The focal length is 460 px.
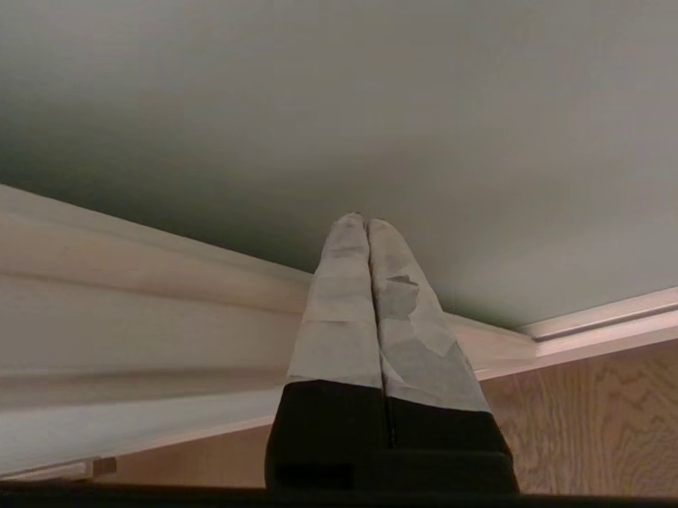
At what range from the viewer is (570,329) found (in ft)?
1.977

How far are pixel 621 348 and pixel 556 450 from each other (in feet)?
0.547

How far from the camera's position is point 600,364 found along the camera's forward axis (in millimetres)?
636

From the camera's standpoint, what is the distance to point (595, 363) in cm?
63.9

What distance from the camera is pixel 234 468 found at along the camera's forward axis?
2.836ft

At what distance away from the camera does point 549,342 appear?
0.618m

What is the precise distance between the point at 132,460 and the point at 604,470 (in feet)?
3.023

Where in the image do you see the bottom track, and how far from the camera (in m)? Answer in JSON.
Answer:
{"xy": [645, 310], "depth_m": 0.564}

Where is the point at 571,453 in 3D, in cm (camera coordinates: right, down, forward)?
(31.9, 27.4, 62.8)

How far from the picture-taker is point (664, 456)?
0.585m

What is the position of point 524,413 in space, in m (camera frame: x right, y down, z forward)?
(0.269, 0.232, 0.665)

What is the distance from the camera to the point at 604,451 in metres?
0.612

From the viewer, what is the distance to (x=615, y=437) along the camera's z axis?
61.0 centimetres

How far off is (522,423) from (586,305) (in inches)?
8.27
